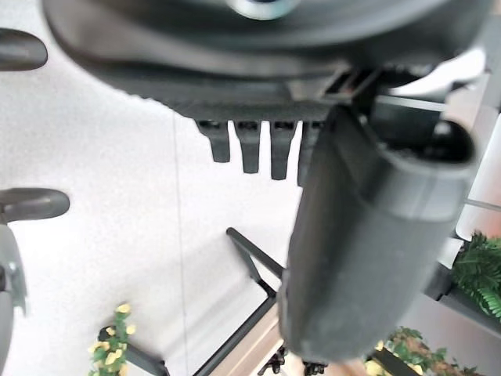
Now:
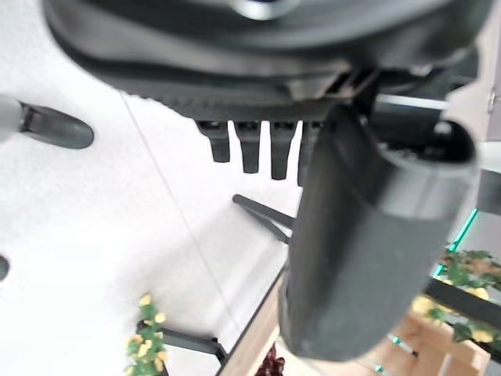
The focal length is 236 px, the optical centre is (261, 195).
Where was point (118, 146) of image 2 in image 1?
[152, 164]
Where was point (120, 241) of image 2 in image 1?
[119, 246]
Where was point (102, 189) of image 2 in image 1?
[124, 196]
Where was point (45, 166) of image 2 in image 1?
[85, 164]
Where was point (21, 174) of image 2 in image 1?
[62, 165]
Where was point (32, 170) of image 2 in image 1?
[73, 164]
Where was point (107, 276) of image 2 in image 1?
[94, 276]
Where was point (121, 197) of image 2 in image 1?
[137, 207]
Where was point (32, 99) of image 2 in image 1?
[100, 107]
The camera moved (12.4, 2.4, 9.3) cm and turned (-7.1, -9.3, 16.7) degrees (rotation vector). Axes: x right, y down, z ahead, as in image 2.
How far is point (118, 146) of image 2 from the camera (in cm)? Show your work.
Same point in image 1: (152, 164)
Lens distortion: small
Corrected for the turn = (152, 164) rotated by (7.1, 9.3, -16.7) degrees = (186, 163)
Shift in x = 186 - 118 = 68 px
Pixels from centre = 186 - 261 = -75 px
Depth = (focal length * move right - pixels from centre * move ahead) / shift = (236 * 12.4 - (-75) * 9.3) / 68 = (2926.4 - (-697.5)) / 68 = 3623.9 / 68 = 53.3 cm
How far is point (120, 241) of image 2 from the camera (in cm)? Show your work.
Same point in image 1: (119, 246)
Lens distortion: small
Corrected for the turn = (119, 246) rotated by (7.1, 9.3, -16.7) degrees = (183, 243)
Shift in x = 183 - 120 = 63 px
Pixels from centre = 183 - 261 = -78 px
Depth = (focal length * move right - pixels from centre * move ahead) / shift = (236 * 12.4 - (-78) * 9.3) / 63 = (2926.4 - (-725.4)) / 63 = 3651.8 / 63 = 58.0 cm
